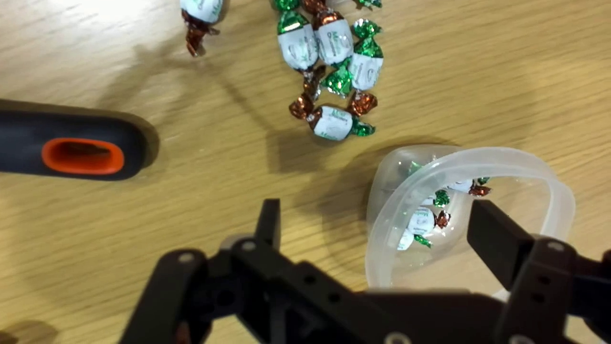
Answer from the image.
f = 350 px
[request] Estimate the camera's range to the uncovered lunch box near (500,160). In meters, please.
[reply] The uncovered lunch box near (500,160) sits about 0.190 meters away.
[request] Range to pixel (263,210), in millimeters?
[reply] Looks like 142 millimeters.
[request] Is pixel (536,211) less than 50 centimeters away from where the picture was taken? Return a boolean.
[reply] true
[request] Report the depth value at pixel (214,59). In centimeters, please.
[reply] Approximately 20.0 centimeters.
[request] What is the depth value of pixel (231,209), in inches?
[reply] Roughly 9.7 inches from the viewpoint.
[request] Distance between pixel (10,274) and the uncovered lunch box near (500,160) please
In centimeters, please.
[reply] Best guess: 31.9 centimeters.
